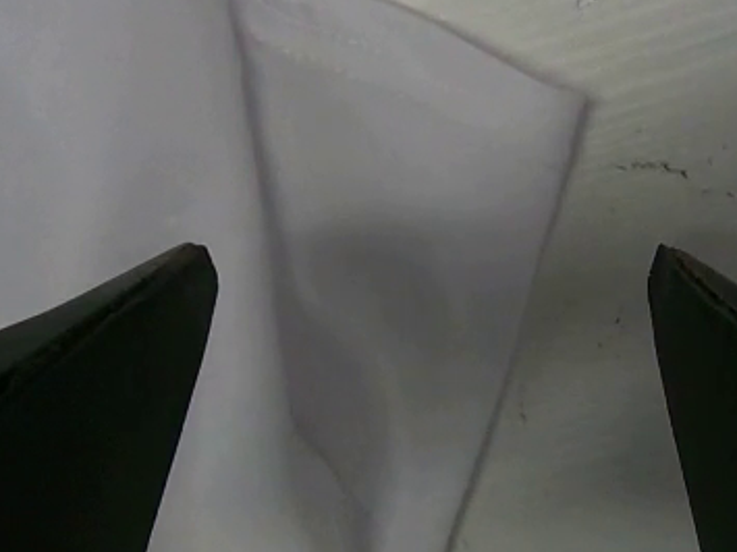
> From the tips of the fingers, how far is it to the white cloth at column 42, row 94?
12.1 centimetres
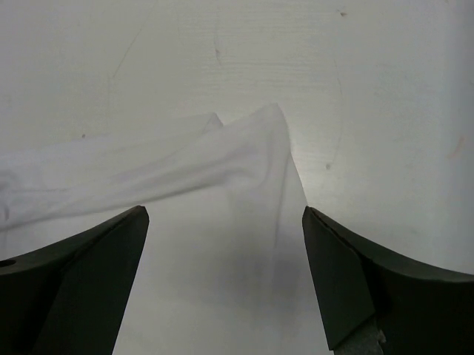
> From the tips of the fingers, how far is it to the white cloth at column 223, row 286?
16.8 centimetres
